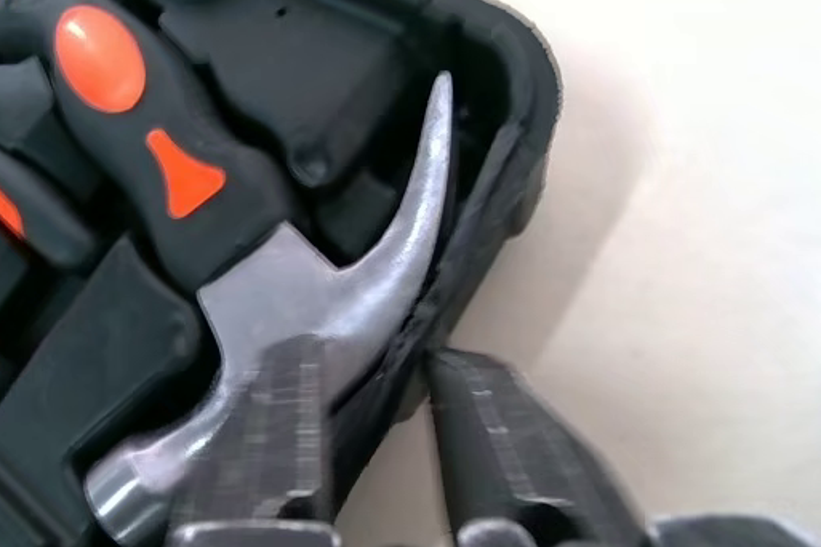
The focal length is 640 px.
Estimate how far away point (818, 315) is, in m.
0.111
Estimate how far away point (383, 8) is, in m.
0.126
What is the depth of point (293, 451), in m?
0.062
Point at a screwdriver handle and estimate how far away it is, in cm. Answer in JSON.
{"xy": [207, 194], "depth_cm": 11.9}
